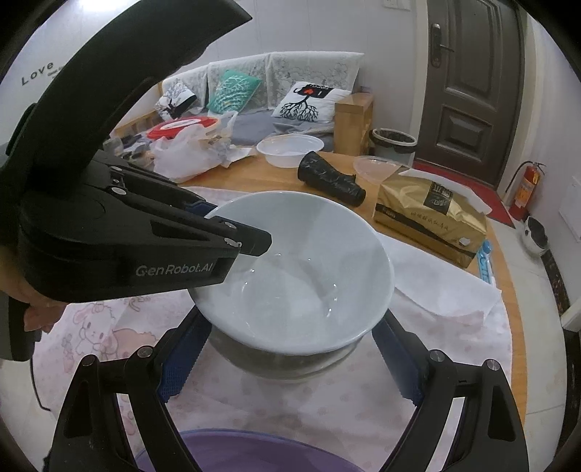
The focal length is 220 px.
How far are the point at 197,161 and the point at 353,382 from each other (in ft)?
1.395

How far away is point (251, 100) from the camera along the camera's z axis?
136.1 centimetres

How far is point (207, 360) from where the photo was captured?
0.581 ft

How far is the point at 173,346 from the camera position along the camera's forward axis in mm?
74

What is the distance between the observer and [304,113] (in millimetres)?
1114

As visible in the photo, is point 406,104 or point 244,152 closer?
point 244,152

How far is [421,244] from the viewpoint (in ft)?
0.863

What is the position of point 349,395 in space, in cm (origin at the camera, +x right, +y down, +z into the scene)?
(5.0, 12.3, 15.0)

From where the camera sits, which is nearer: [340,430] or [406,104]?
[340,430]

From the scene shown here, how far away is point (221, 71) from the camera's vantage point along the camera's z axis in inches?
51.06

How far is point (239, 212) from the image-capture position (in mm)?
148

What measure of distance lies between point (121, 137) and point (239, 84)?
117.6cm

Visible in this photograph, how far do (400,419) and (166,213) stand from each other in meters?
0.213

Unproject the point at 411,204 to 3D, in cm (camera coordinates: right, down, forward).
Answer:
(15.3, -5.4, 24.6)

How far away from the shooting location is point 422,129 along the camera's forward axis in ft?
4.452

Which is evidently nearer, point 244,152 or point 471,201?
point 471,201

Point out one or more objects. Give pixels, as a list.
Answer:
- purple bowl (254, 453)

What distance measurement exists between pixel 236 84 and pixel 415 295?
5.534 ft
